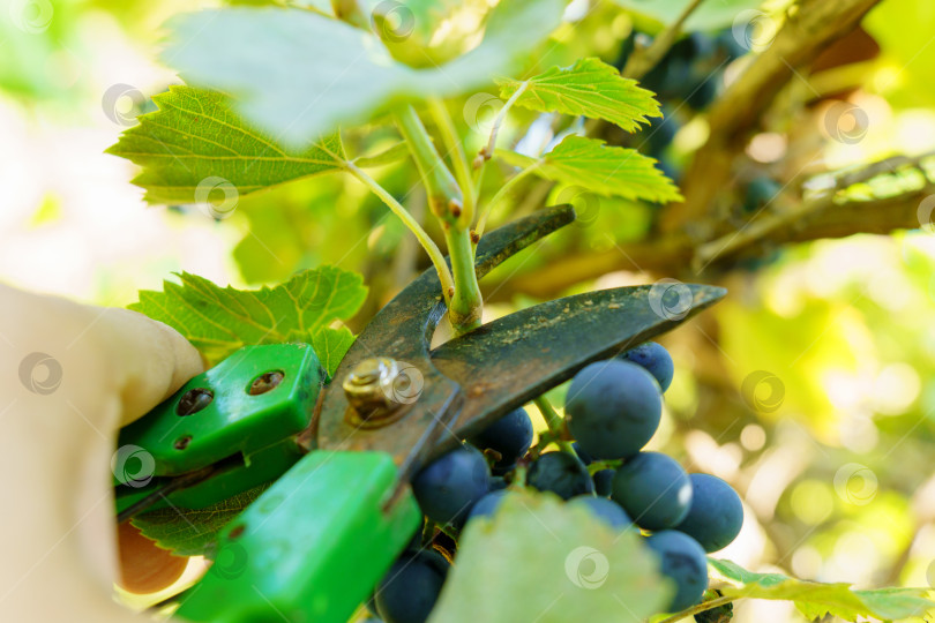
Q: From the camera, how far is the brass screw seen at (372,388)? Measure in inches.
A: about 5.3 in
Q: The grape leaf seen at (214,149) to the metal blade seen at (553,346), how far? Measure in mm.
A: about 78 mm
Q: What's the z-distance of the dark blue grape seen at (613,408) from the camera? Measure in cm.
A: about 13.6 cm
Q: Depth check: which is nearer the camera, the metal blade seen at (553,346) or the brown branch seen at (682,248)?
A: the metal blade
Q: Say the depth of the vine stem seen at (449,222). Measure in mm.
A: about 147 mm
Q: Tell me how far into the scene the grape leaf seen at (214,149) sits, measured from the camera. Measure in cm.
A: about 17.6 cm
